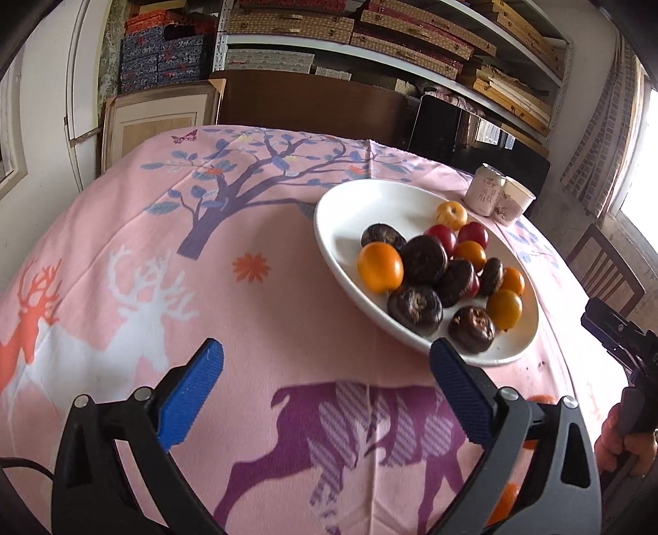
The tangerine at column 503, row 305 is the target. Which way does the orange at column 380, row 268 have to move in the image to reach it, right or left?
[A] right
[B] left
A
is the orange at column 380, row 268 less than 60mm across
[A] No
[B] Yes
B
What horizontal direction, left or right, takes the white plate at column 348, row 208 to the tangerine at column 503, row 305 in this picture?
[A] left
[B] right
B
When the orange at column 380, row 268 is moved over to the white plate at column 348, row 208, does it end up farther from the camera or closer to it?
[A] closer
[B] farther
B
